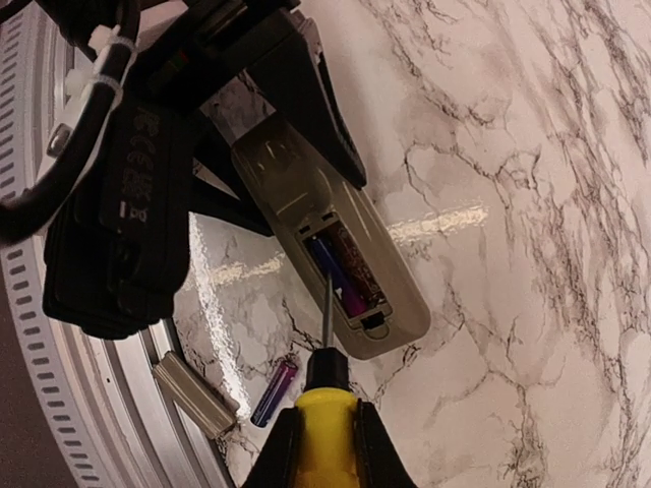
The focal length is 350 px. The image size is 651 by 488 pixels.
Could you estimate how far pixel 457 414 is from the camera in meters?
0.20

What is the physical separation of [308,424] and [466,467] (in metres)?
0.19

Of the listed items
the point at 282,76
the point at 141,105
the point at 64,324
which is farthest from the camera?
the point at 64,324

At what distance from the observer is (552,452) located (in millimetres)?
199

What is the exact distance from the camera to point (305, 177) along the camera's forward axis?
15.5 cm

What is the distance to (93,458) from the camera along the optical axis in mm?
181

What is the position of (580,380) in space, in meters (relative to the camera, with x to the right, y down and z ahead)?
(0.199, 0.106, 0.200)

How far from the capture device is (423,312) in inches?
6.45

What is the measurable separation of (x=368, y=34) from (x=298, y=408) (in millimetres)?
210

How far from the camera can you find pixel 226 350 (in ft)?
0.62

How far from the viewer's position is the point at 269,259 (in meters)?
0.19

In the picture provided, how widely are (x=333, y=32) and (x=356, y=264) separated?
146 millimetres

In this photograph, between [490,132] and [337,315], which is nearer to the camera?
[337,315]

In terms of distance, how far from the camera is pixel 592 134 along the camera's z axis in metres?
0.20

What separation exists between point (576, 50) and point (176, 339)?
0.36 m

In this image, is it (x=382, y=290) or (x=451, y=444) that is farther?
(x=451, y=444)

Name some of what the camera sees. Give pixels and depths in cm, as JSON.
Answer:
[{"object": "yellow-handled screwdriver", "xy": [327, 431], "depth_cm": 7.9}]

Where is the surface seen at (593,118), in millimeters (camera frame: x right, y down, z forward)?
(214, -96, 203)
